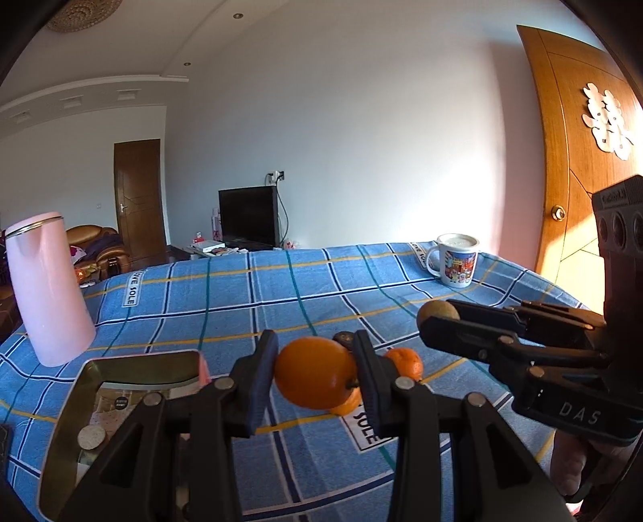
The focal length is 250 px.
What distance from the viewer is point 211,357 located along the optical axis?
0.27 m

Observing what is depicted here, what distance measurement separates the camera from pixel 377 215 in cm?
134.6

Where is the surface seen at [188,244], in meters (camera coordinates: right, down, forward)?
(-1.882, -0.449, 3.307)

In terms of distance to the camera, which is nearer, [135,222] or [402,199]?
[402,199]

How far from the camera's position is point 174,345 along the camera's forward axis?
284 mm

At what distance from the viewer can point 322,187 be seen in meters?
1.53

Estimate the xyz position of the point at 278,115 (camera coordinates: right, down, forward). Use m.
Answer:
(-0.278, -1.225, 1.588)

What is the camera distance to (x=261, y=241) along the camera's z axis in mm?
1809

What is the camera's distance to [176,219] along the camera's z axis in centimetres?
345.8

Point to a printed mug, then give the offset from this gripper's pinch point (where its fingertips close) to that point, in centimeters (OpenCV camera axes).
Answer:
(456, 259), offset (28.7, -6.6, 30.5)

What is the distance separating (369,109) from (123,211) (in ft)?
13.15

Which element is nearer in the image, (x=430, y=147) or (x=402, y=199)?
(x=430, y=147)

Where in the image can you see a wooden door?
(579, 161)

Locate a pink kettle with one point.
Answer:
(50,289)

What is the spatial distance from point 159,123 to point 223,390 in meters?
4.89

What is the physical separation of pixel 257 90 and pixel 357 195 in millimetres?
1366

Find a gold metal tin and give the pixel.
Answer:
[70, 406]

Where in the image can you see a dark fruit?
(345, 338)

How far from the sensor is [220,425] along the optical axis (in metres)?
0.06

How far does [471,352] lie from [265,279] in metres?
0.38

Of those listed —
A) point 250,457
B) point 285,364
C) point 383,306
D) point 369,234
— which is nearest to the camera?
point 285,364

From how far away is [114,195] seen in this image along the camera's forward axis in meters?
2.88
